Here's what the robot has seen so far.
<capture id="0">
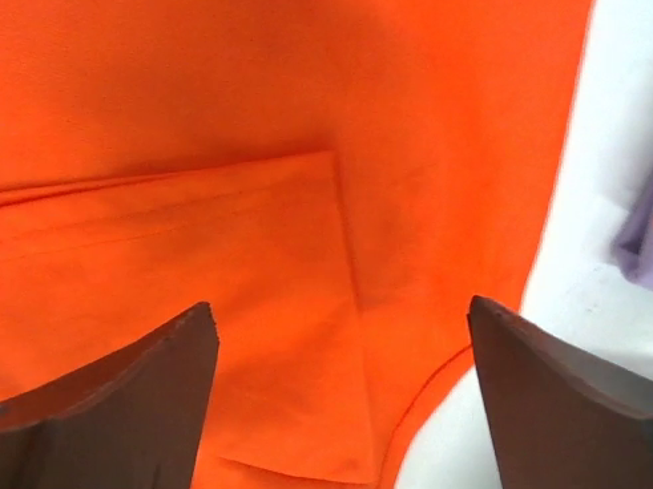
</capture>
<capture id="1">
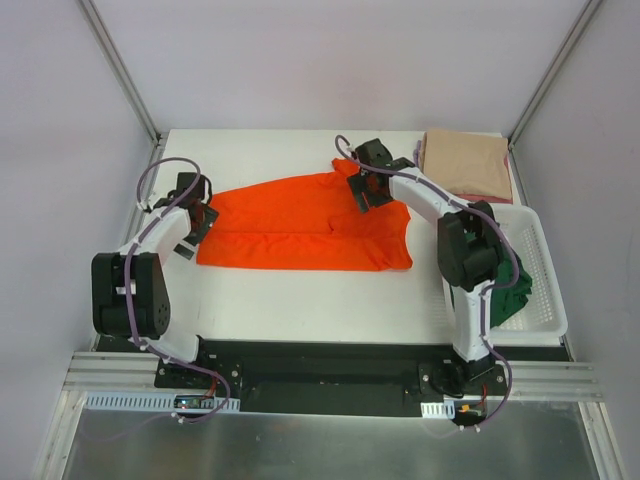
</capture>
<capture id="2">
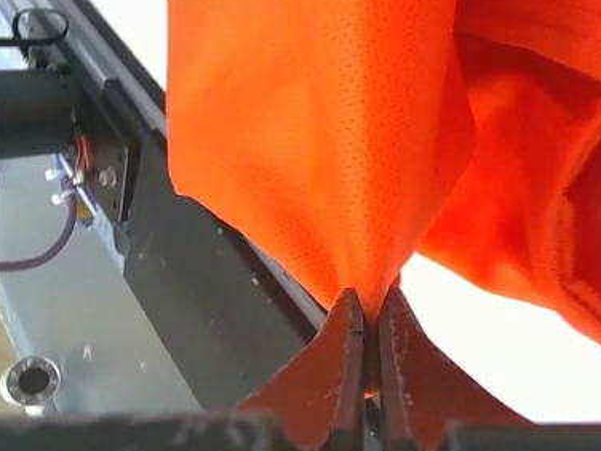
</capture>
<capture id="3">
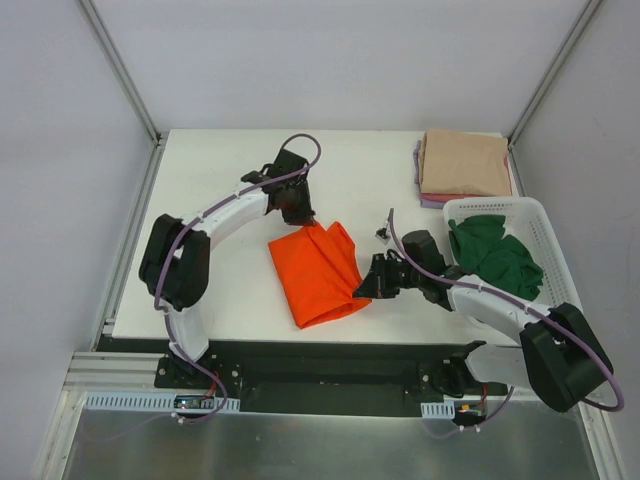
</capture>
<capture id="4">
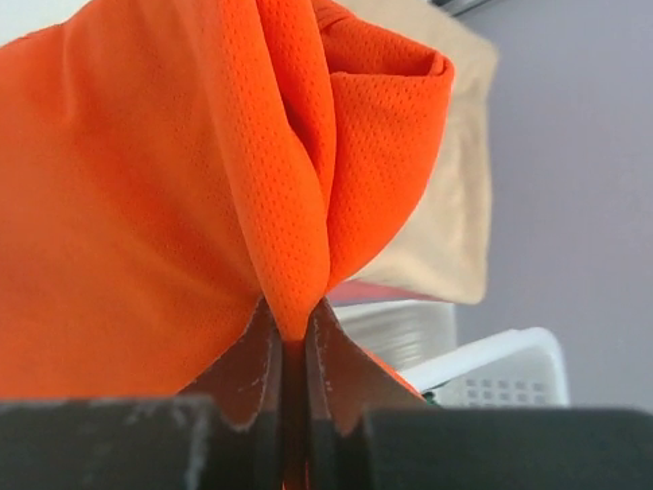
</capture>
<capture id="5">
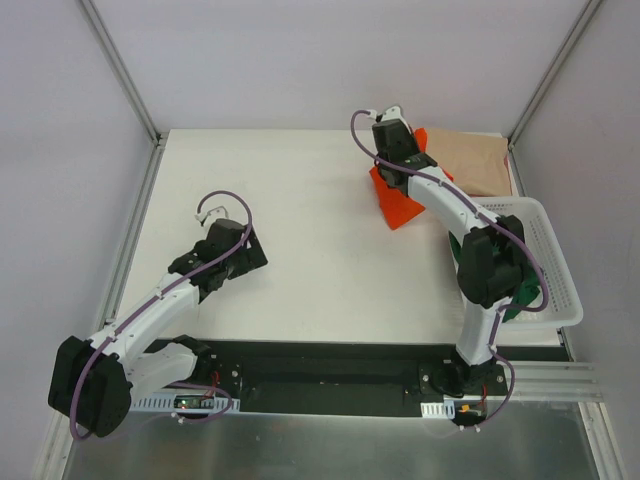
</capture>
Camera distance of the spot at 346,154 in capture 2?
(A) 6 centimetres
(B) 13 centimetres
B
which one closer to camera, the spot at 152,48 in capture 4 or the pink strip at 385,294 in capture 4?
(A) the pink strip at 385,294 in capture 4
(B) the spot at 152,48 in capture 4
B
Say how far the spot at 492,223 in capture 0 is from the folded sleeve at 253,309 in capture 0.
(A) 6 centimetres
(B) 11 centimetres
B
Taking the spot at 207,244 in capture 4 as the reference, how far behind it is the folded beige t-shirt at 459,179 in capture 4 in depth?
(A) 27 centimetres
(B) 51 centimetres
A
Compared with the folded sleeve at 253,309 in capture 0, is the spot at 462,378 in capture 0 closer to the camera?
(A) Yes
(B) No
B
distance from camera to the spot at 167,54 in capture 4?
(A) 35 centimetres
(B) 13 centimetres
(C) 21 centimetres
B
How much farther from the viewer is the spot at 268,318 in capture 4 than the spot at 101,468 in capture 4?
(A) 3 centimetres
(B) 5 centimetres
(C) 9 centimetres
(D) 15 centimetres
C
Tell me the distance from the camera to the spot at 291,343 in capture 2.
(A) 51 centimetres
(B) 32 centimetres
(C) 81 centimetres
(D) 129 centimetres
B
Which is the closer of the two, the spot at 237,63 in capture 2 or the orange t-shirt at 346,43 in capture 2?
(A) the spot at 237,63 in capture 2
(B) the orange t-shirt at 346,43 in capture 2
B
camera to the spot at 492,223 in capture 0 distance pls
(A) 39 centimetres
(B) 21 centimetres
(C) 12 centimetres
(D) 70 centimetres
B
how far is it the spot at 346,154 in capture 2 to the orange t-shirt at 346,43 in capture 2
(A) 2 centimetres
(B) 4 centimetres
A
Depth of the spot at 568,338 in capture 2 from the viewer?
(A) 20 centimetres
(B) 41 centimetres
A
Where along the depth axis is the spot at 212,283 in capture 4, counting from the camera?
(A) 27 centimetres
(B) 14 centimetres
B
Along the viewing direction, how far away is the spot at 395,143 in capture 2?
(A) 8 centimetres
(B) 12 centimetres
B
